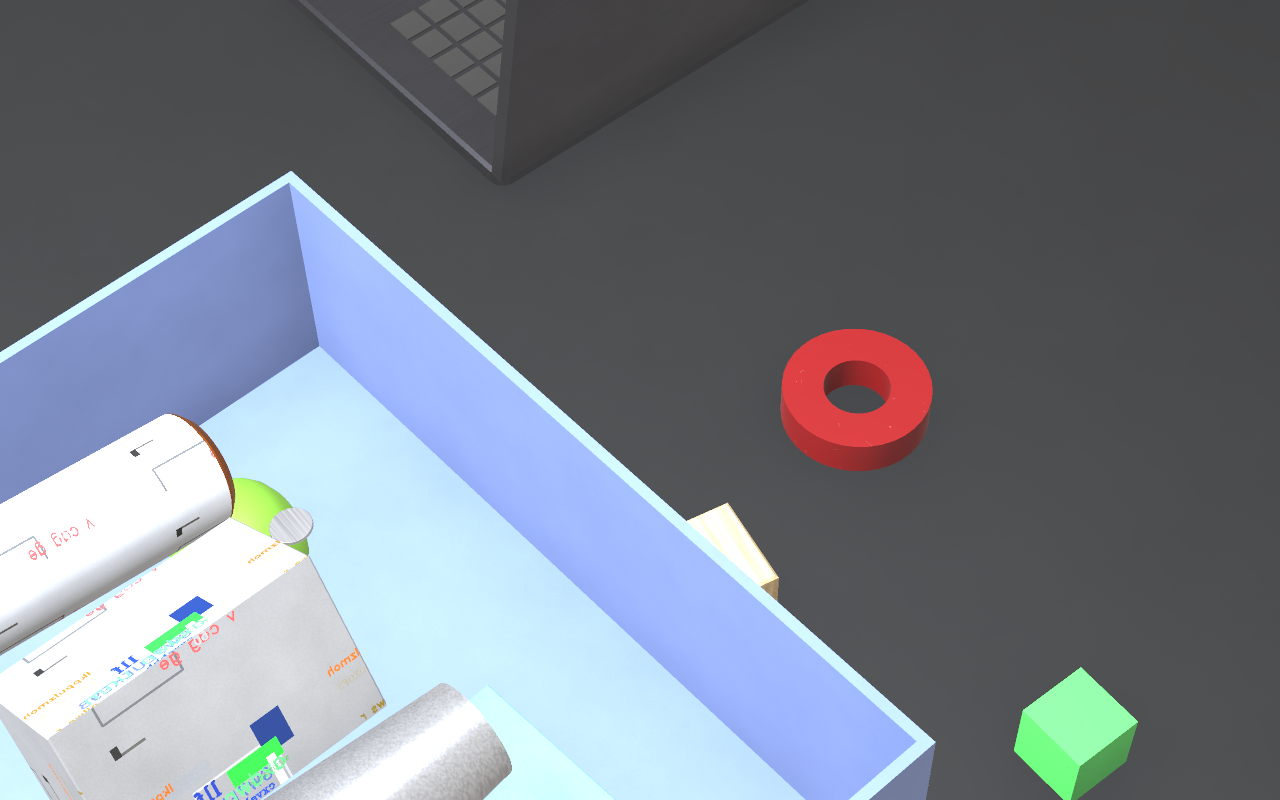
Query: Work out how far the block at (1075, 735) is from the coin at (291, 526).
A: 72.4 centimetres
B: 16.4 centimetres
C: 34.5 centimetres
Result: C
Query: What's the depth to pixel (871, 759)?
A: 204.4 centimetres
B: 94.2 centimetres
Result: B
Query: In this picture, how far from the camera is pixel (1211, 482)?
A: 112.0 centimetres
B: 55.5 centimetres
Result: A
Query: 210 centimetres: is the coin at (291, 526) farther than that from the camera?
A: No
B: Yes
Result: A
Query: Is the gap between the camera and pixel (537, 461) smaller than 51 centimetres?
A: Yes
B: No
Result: B
